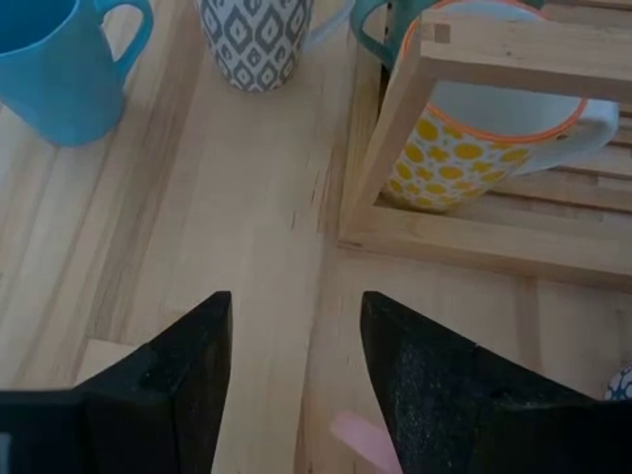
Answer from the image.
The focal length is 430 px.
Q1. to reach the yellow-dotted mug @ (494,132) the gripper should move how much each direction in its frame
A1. right by 4 in, up by 1 in and forward by 4 in

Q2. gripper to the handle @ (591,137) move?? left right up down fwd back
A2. right by 6 in, up by 1 in and forward by 5 in

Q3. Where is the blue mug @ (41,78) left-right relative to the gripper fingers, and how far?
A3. left by 5 in

